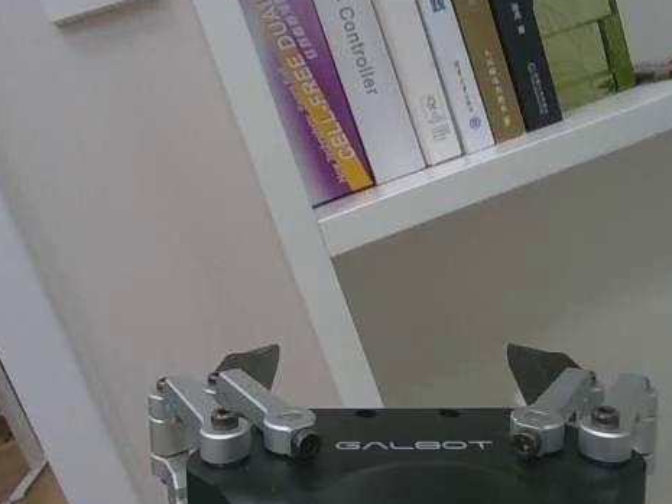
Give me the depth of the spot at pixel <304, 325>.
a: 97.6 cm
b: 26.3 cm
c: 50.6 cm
c: 50.6 cm
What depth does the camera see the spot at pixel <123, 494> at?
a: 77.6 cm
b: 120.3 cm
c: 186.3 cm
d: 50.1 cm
d: 50.1 cm
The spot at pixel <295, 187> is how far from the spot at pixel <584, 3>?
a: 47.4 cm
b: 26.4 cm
b: 26.4 cm
